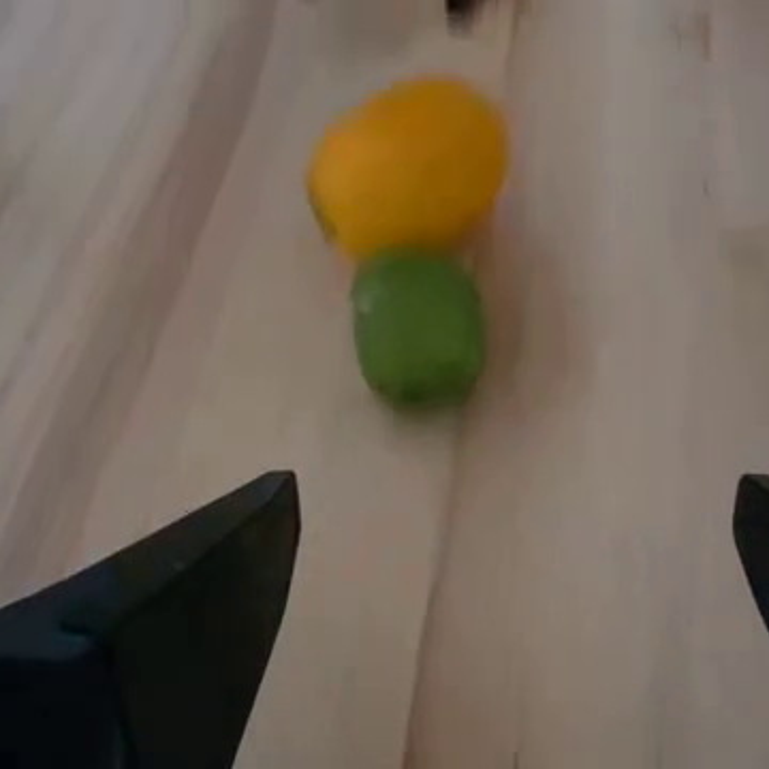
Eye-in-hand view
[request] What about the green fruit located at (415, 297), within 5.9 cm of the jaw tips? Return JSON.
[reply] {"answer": false}
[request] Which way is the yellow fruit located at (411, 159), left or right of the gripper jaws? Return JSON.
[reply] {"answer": "left"}
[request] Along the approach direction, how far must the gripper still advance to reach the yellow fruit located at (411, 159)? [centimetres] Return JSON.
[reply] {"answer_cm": 14}
